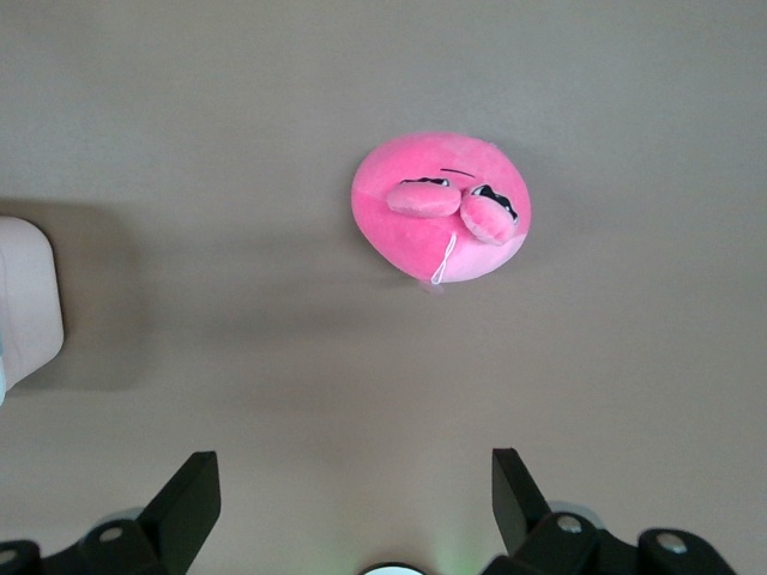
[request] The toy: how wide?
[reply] 174 millimeters
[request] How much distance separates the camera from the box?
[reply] 529 millimeters
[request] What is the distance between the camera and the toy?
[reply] 384 millimeters
